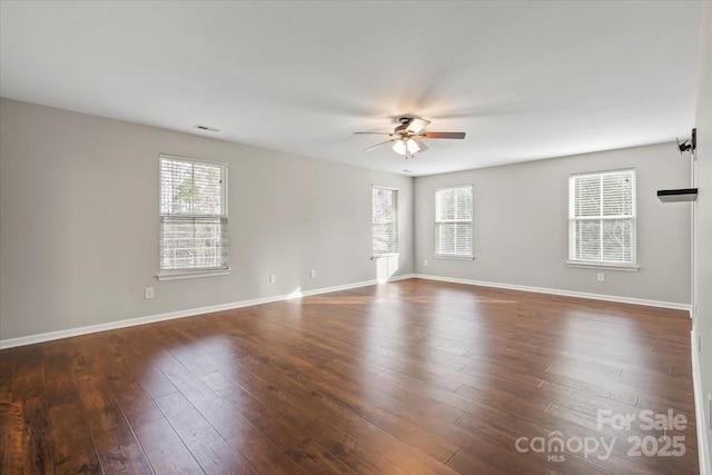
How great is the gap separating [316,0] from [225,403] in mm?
2583

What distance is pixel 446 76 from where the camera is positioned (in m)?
2.88

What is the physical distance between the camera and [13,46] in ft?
8.00

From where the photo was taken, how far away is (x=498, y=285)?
674cm

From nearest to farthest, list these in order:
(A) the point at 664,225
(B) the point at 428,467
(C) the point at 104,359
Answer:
1. (B) the point at 428,467
2. (C) the point at 104,359
3. (A) the point at 664,225

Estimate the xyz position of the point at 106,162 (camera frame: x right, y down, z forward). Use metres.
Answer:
(-2.91, -0.87, 3.97)

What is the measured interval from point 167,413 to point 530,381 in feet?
8.40

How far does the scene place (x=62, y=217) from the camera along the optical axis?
12.1 ft

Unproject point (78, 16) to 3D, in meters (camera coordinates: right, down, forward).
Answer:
(-1.73, -1.38, 2.12)

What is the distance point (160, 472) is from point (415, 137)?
3662 mm

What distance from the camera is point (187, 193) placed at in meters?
4.63

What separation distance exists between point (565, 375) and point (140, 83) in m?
4.38

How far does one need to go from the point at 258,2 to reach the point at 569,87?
2739mm

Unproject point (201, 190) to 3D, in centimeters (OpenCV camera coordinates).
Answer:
(-215, -65, 475)

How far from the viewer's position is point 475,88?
312 centimetres

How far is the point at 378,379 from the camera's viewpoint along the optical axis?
2.64 metres

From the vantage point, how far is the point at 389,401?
2309 mm

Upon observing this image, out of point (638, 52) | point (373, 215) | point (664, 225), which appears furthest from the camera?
point (373, 215)

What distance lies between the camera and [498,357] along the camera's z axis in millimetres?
3066

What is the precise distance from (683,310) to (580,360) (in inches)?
124

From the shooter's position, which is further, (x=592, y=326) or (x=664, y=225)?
(x=664, y=225)

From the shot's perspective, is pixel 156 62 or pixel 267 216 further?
pixel 267 216

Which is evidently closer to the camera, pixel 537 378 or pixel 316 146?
pixel 537 378
